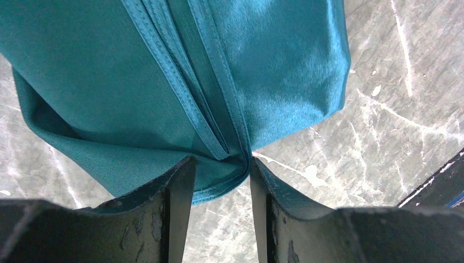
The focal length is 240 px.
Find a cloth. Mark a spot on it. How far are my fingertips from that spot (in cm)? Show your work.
Where the fingertips would meet: pixel (221, 160), depth ~ 14.9 cm
Cloth: pixel (160, 80), depth ~ 13.4 cm
Forward = object depth - fingertip depth = 13.4 - 14.9 = -1.5 cm
Right of the fingertips ~ -3.4 cm
Down from the fingertips ~ -4.7 cm
Straight-line distance = sqrt(forward**2 + right**2 + down**2) = sqrt((-1.5)**2 + (-3.4)**2 + (-4.7)**2) = 6.0 cm
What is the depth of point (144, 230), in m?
0.062
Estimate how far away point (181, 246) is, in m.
0.107
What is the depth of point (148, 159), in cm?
14.7
